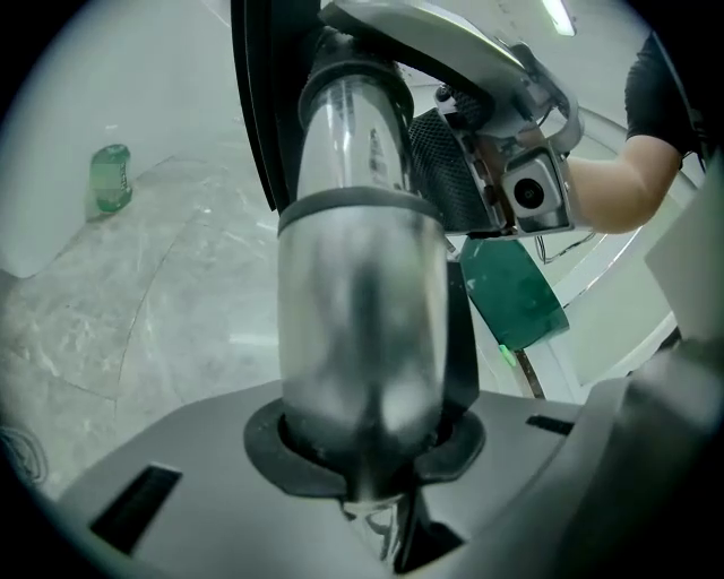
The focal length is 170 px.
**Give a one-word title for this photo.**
Robotics

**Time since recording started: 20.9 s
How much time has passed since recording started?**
20.9 seconds

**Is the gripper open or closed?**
It's not clear from this view whether the gripper is open or closed.

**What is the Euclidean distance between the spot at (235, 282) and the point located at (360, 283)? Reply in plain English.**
They're about 35.6 centimeters apart.

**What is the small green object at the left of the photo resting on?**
The small green object is on the pale, marbled-looking surface.

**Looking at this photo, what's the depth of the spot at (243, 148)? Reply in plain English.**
69.9 centimeters, roughly.

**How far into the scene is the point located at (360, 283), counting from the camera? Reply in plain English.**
5.5 centimeters, roughly.

